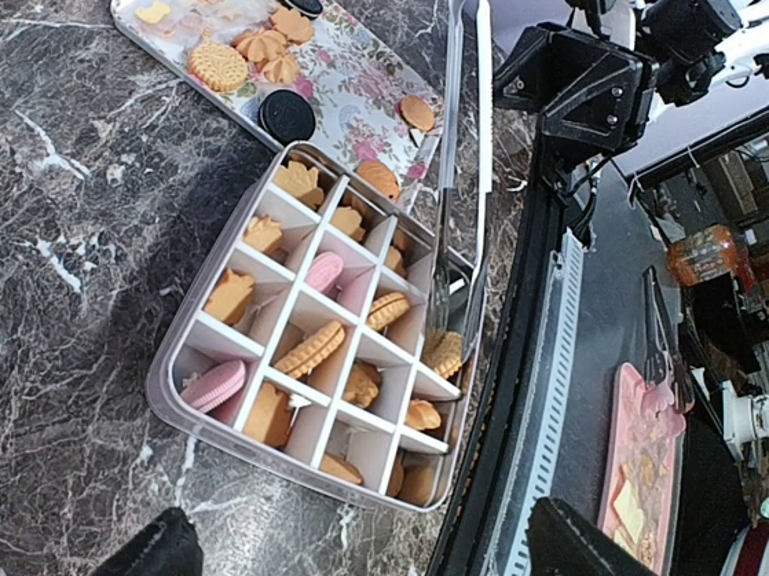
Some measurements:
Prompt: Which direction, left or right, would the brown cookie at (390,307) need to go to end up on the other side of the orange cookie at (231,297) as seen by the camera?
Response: Left

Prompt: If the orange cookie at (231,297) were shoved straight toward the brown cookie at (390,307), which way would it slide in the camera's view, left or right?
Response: Right

